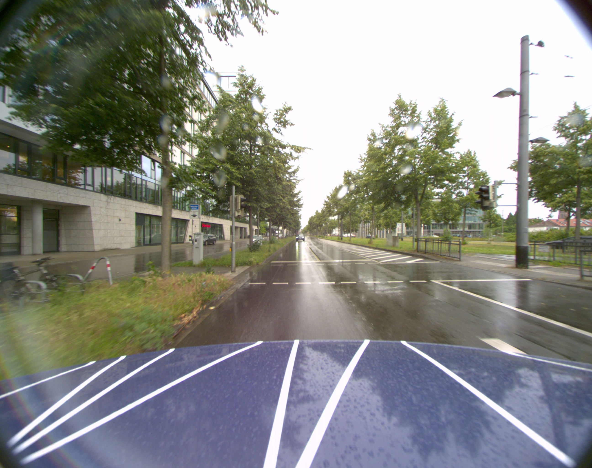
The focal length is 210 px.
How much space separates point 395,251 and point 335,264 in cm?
685

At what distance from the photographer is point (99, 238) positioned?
17.1 m

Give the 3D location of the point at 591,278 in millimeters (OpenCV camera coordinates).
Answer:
(7933, 1127, 5608)

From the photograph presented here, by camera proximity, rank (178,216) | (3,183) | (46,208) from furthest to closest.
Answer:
(178,216)
(46,208)
(3,183)

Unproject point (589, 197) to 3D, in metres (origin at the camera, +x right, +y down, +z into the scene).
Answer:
(30.24, -3.99, 21.49)

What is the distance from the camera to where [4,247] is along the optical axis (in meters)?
14.7

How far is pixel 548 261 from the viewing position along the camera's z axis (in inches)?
329

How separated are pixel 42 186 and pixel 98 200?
3619mm

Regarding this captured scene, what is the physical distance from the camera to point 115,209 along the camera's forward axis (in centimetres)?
1850

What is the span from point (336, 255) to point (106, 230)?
19.3m

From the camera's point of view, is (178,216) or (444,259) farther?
(178,216)

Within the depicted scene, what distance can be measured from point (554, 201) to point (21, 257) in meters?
48.8

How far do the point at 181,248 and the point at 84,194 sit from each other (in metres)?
8.48

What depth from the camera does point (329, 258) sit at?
11.8m

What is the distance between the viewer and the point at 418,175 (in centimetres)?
1347

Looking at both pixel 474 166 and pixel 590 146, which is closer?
pixel 590 146

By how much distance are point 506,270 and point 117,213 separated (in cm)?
2623

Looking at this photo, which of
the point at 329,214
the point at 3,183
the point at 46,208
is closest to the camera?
the point at 3,183

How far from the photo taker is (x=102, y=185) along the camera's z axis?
17.6 metres

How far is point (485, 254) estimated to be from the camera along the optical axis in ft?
35.5

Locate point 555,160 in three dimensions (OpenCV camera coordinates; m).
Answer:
(17.05, -4.99, 13.70)

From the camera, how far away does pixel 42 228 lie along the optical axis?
13916mm

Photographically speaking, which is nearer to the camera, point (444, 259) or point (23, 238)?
point (444, 259)
